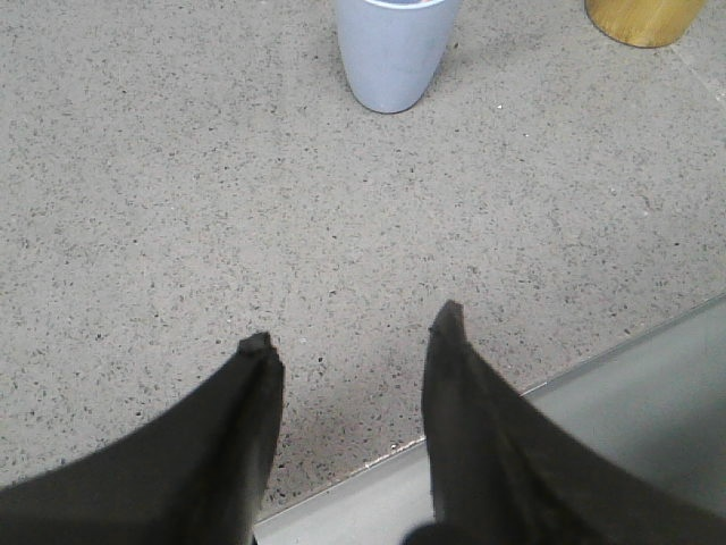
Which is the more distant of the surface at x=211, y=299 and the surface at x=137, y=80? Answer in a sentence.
It would be the surface at x=137, y=80.
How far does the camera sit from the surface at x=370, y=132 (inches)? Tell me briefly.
Estimated at 15 inches.
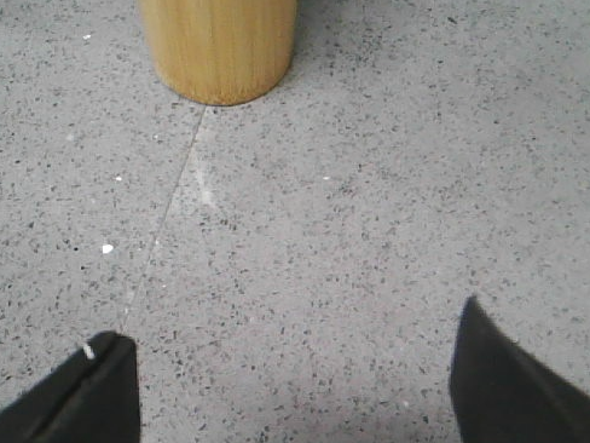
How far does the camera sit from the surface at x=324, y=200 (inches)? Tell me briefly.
Estimated at 12 inches.
